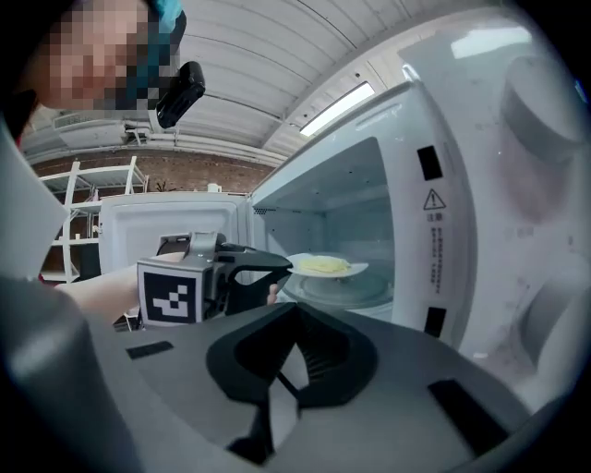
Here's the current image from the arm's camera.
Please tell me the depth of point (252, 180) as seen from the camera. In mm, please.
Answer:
around 2563 millimeters
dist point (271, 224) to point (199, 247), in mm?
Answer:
around 211 millimeters
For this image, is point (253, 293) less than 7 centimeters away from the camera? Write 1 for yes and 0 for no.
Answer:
0
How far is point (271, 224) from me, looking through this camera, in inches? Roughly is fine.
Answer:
around 13 inches
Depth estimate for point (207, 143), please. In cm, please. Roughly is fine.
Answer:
around 174 centimeters
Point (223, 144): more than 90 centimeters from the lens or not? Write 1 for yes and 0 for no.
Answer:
1
